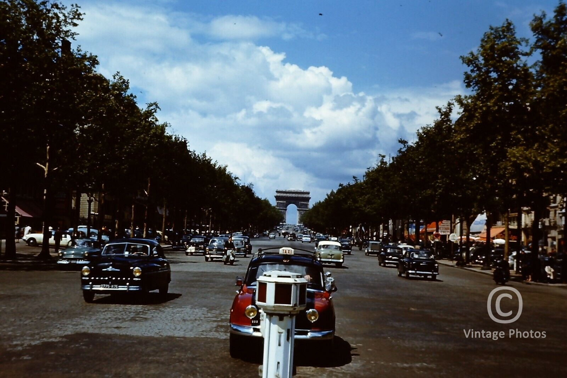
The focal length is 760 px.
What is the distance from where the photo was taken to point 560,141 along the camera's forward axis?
3056 cm

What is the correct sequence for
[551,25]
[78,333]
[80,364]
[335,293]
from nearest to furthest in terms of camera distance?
[80,364], [78,333], [335,293], [551,25]

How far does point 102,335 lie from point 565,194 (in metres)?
25.9

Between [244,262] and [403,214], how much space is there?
108 ft

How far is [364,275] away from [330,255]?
9.59m

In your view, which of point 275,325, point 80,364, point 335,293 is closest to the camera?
point 275,325

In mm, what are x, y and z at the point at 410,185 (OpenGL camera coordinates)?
(11584, 339, -69000)

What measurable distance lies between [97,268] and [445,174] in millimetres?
45816

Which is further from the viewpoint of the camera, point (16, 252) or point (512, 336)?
point (16, 252)

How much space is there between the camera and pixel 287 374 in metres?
6.64

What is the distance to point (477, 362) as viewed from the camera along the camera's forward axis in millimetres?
11023

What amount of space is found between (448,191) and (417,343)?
4772 centimetres

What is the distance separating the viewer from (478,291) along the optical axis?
28484mm

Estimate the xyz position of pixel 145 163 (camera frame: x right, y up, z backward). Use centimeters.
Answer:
(-1004, 184, -5506)

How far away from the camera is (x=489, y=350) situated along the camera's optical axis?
488 inches

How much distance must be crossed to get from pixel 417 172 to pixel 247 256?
16.4 meters

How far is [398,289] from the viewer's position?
27.9 metres

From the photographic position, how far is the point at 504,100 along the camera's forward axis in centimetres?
3831

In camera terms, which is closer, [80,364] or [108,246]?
[80,364]

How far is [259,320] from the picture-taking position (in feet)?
33.9

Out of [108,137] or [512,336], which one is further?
[108,137]

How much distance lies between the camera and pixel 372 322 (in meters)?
16.0

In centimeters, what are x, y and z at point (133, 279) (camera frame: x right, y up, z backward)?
(-352, -213, -1775)
